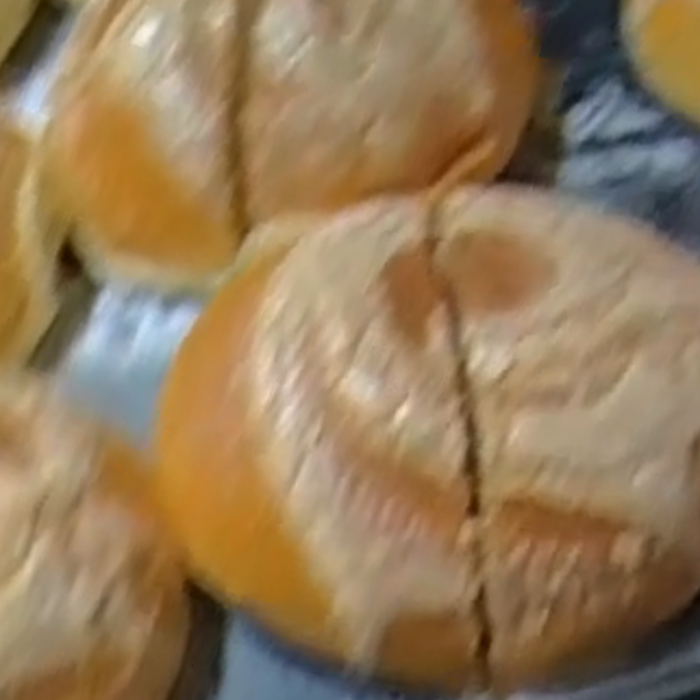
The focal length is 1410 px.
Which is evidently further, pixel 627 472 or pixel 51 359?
pixel 51 359

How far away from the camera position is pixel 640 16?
0.409 metres

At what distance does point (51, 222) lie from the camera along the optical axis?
0.405 metres

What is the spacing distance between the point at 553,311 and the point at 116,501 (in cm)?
11.1

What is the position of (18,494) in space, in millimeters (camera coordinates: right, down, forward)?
(-74, 32, 319)

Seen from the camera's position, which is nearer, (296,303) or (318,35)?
(296,303)

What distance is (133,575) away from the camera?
332 millimetres

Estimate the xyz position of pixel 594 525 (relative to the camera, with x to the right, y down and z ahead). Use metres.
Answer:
(0.053, 0.038, 0.307)

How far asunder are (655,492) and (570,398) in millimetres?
28

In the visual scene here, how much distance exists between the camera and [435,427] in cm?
31.0

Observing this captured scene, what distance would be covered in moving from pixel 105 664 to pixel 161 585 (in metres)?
0.024

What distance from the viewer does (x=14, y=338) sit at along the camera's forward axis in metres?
0.404

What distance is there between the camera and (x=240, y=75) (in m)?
0.382

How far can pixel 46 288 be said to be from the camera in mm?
404

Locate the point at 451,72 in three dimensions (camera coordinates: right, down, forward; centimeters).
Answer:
(2.8, -7.5, 38.1)

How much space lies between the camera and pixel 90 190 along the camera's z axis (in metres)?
0.399

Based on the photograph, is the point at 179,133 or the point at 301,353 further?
the point at 179,133

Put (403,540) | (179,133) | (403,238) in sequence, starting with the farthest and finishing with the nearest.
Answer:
(179,133), (403,238), (403,540)

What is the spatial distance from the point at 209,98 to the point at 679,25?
13.5 cm

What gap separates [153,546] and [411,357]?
0.077 meters

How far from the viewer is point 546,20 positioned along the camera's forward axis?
459 millimetres

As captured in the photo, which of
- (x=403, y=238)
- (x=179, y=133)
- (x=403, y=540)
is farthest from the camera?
(x=179, y=133)

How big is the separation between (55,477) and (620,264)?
0.458 feet
